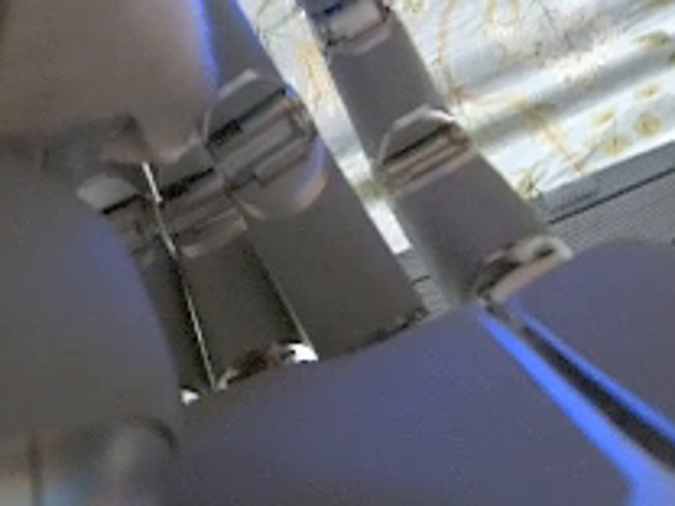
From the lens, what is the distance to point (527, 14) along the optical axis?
81.4cm

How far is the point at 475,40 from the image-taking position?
82.2cm

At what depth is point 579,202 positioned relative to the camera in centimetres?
97.8

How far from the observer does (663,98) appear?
895 mm

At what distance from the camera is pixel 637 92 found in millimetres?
886

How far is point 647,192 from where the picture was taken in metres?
0.997
